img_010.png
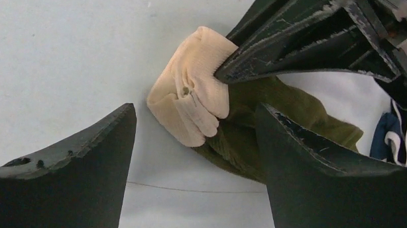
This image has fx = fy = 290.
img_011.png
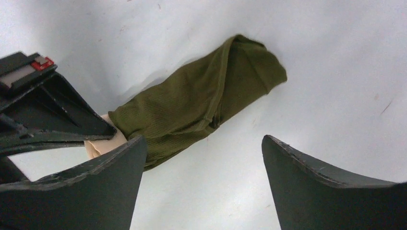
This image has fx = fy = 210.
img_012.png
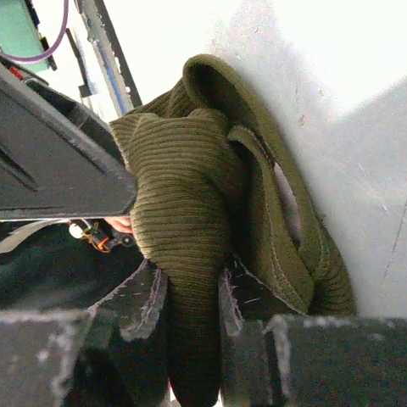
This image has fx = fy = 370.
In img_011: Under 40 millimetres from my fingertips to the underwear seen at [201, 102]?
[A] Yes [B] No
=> [B]
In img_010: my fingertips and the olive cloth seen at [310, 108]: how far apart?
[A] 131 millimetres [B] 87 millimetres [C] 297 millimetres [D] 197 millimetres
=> [A]
